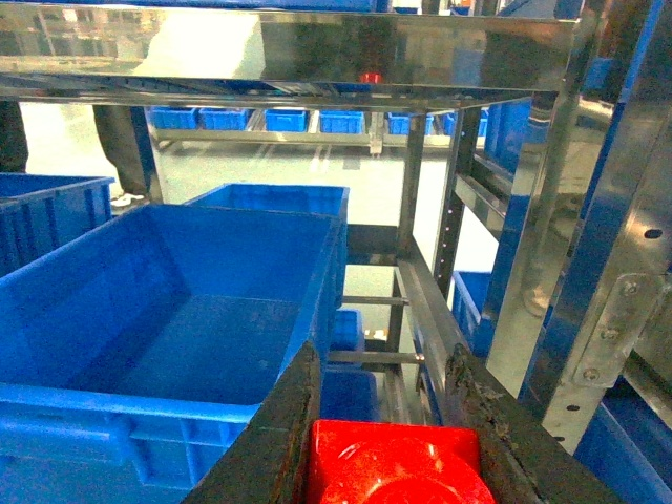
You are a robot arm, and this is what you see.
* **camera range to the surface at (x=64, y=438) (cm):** 27
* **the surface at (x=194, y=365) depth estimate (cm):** 58
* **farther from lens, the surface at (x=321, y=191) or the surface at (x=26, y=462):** surface at (x=321, y=191)
